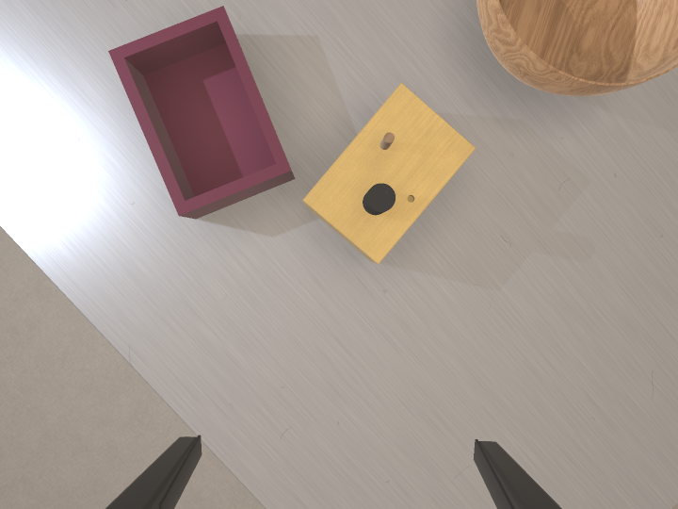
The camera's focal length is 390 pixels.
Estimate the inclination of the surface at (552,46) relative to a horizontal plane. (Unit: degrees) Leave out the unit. 0
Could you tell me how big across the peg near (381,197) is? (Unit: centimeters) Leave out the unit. 1.6
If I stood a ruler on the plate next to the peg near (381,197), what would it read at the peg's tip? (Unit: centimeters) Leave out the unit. 2.5
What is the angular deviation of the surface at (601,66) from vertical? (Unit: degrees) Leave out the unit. 41
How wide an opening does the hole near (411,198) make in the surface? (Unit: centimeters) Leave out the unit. 0.5
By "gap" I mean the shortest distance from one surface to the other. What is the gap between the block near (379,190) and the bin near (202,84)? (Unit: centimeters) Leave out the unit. 1.9
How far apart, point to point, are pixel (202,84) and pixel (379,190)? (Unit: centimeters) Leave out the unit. 15.7
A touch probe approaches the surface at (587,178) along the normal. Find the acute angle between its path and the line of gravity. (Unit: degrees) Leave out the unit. 0
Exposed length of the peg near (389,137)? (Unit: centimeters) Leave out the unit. 1.7
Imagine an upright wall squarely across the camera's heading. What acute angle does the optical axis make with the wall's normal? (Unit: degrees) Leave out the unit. 87
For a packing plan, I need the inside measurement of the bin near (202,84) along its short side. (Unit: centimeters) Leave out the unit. 6.4
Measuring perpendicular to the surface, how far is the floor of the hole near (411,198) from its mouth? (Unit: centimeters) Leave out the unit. 0.4
